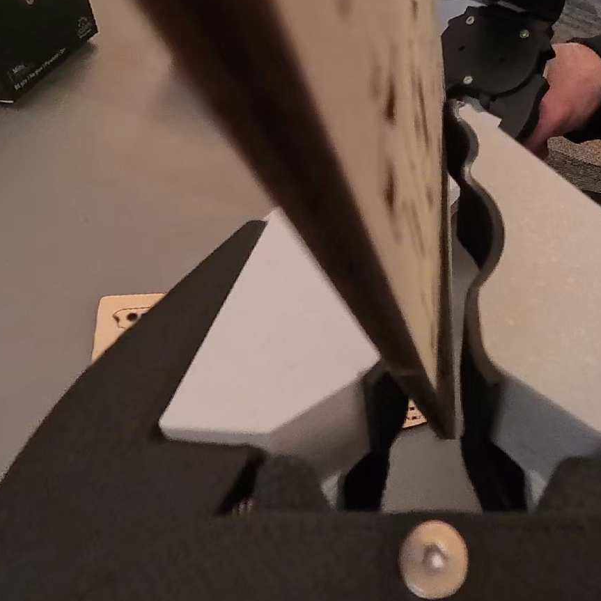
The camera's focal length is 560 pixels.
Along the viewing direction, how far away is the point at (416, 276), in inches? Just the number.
2.6
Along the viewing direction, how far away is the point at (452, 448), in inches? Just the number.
11.8
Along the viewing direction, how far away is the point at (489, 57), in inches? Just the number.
11.6
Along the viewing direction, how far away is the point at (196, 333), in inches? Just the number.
3.3
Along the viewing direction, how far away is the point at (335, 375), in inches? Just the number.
2.9
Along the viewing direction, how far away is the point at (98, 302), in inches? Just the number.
12.4
